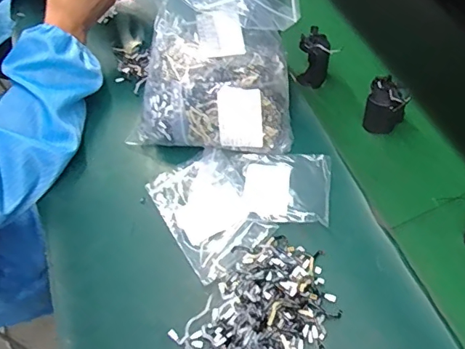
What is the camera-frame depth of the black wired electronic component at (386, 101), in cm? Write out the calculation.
Edges: (386, 75), (386, 135)
True size parallel to the image plane ≈ 7.4 cm
Size in pixels = 135 - 75 = 60 px
Focal length ≈ 470 px
Distance = focal length × true size / size in pixels = 470 × 7.4 / 60 = 58.0 cm
